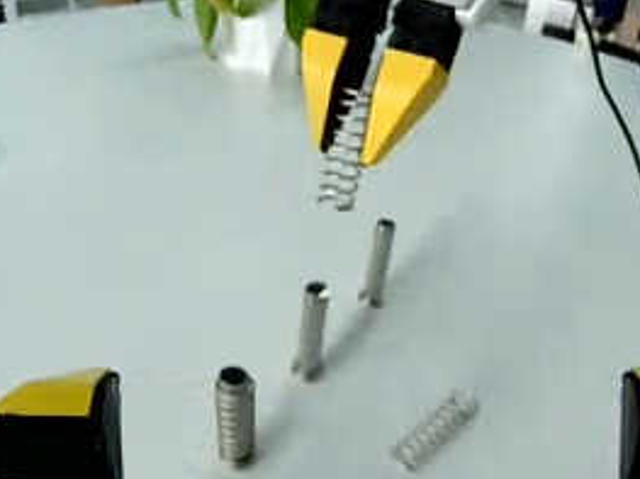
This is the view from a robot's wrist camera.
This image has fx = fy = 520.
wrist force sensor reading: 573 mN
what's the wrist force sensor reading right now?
573 mN

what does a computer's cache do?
it keeps frequently used data close at hand so it can be accessed faster.

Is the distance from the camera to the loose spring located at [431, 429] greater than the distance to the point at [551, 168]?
no

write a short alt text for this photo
a yellow and black gripper holds a metal spring above small upright metal posts on a pale table.

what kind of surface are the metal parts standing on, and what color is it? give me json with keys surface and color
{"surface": "tabletop", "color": "pale grey"}

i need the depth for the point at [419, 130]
I'd say 0.593 metres.

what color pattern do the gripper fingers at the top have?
yellow and black

